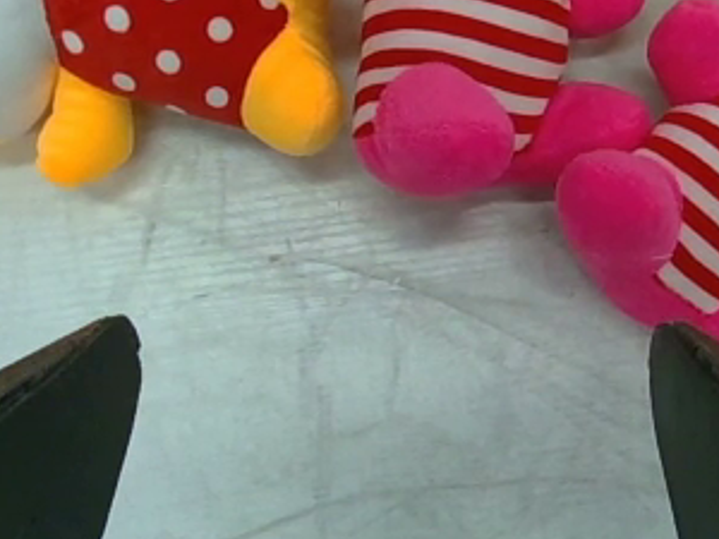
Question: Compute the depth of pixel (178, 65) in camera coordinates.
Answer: 30.6 centimetres

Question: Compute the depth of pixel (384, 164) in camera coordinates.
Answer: 27.9 centimetres

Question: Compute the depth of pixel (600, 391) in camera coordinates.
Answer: 35.3 centimetres

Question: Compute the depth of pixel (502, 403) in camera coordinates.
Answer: 35.3 centimetres

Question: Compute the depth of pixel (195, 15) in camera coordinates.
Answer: 29.9 centimetres

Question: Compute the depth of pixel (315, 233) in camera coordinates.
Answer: 35.9 centimetres

